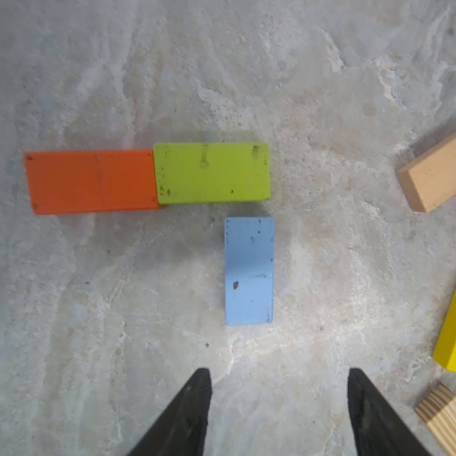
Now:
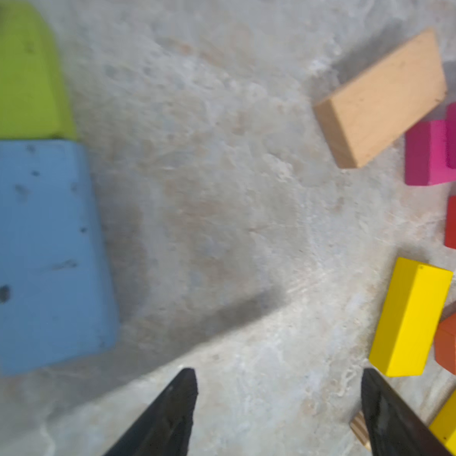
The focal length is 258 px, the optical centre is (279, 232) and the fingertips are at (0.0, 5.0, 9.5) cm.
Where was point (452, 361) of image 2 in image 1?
out of view
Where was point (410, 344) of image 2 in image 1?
out of view
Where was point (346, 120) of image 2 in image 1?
[418, 182]
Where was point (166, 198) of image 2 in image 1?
[304, 226]
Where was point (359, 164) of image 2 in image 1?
[427, 210]
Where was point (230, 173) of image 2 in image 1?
[340, 213]
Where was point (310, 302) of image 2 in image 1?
[387, 302]
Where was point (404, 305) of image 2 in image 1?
out of view
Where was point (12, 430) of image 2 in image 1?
[217, 344]
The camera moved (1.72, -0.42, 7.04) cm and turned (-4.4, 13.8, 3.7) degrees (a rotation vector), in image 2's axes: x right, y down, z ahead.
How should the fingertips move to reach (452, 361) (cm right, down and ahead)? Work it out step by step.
Same point in image 1: out of view, so can't triangulate
Depth ≈ 16.6 cm
Right of the camera ≈ 11.2 cm
Down from the camera ≈ 7.8 cm
Offset = (right, down, depth) − fingertips = (11.2, 7.8, 16.6) − (0.0, 5.0, 9.5) = (11.2, 2.8, 7.1) cm
Between the fingers? no
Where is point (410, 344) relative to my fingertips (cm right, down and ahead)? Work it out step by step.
Same point in image 1: out of view, so can't triangulate
Depth ≈ 14.3 cm
Right of the camera ≈ 7.2 cm
Down from the camera ≈ 5.8 cm
Offset = (right, down, depth) − fingertips = (7.2, 5.8, 14.3) − (0.0, 5.0, 9.5) = (7.2, 0.8, 4.8) cm
Between the fingers? no
